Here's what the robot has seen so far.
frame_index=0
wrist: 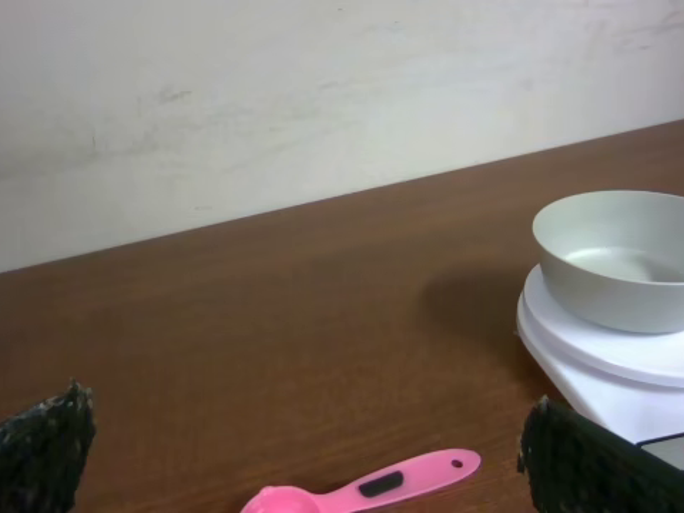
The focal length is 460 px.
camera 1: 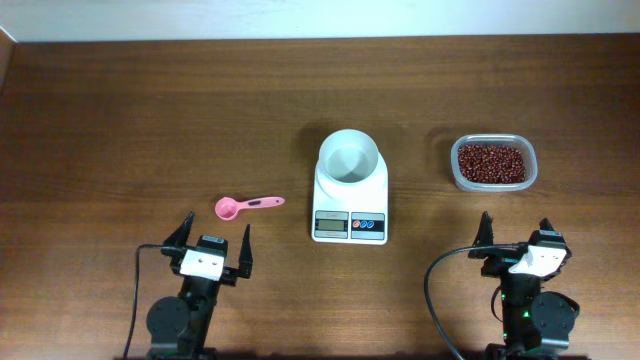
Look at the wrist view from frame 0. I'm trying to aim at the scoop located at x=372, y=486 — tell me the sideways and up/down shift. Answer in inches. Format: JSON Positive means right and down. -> {"right_in": 1.3, "down_in": 6.3}
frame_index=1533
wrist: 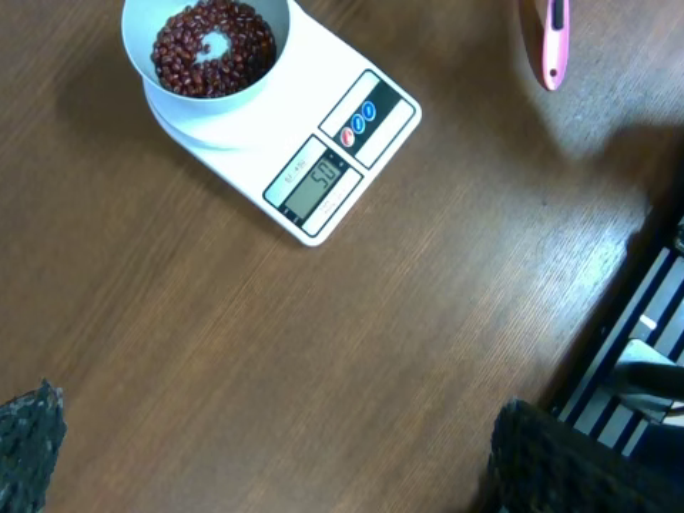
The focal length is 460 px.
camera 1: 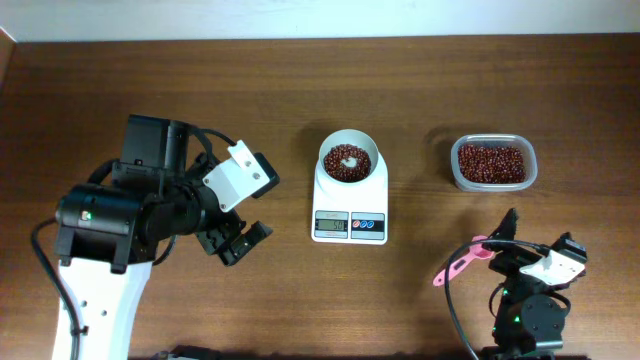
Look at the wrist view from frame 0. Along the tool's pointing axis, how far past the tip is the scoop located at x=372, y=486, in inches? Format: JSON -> {"value_in": 4.2}
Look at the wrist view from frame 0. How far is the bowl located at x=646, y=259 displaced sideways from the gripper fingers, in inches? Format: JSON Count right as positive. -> {"right_in": 9.4}
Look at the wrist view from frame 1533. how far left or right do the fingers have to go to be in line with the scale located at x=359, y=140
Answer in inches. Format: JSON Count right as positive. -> {"right_in": 2.4}
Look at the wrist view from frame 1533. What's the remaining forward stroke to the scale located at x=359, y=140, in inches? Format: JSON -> {"value_in": 12.4}
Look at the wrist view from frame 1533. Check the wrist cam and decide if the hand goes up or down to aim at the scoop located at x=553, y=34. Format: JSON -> {"value": "up"}
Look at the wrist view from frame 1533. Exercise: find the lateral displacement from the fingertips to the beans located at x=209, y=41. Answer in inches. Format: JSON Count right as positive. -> {"right_in": -2.4}
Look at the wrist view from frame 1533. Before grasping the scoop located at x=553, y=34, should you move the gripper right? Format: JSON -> {"value": true}
